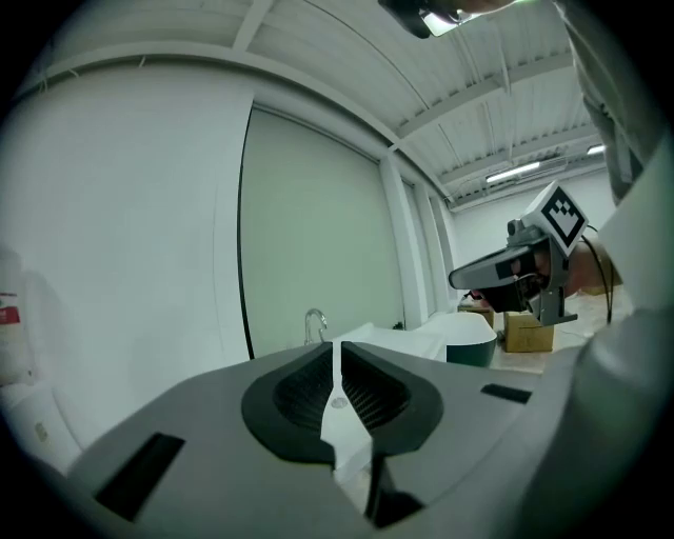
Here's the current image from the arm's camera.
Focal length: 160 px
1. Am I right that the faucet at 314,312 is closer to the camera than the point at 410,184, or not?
Yes.
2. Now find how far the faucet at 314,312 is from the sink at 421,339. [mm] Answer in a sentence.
The sink at 421,339 and the faucet at 314,312 are 572 mm apart.
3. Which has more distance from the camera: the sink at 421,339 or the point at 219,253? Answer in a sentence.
Of the point at 219,253 and the sink at 421,339, the one sitting further away is the sink at 421,339.
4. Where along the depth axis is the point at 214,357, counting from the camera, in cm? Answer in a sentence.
From the lens, the point at 214,357 is about 45.6 cm away.
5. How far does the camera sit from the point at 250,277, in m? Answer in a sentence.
From where the picture was taken, the point at 250,277 is about 0.733 m away.
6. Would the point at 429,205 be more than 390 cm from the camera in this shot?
No.
